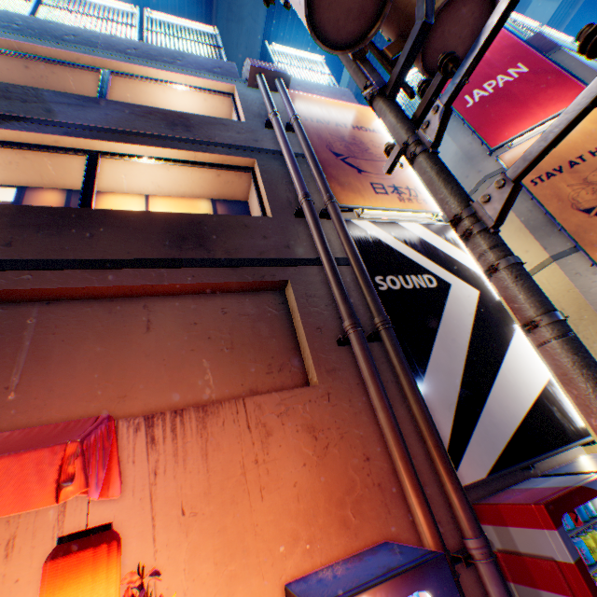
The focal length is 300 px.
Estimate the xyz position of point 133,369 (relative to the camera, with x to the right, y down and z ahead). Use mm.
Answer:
(-1944, 843, 3525)

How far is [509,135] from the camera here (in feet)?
28.0

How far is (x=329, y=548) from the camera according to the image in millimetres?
2895

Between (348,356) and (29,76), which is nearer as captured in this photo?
(348,356)

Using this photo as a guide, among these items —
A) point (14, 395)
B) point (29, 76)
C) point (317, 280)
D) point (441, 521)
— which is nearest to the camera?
point (14, 395)

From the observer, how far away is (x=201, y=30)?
9016mm

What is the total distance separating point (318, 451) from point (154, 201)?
5.51m

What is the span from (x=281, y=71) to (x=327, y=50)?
606cm

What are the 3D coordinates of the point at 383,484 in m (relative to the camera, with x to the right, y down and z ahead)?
(0.96, 2.09, 3.35)

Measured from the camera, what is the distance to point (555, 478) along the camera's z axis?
140 inches

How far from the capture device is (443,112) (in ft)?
7.86

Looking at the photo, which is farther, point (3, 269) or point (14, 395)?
point (3, 269)

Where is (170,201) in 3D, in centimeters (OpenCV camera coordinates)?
(-265, -201, 616)

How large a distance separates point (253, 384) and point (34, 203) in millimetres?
5081

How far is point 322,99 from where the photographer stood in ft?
26.5

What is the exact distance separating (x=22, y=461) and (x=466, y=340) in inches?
205

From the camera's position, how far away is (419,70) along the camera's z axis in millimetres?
3154

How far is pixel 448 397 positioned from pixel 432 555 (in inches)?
80.2

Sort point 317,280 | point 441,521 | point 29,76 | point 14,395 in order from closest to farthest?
point 14,395 → point 441,521 → point 317,280 → point 29,76

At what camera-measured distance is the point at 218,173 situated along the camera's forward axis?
19.9 feet

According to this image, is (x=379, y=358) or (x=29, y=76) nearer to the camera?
(x=379, y=358)

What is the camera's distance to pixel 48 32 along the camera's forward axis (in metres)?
6.46

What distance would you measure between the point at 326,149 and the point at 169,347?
17.7ft
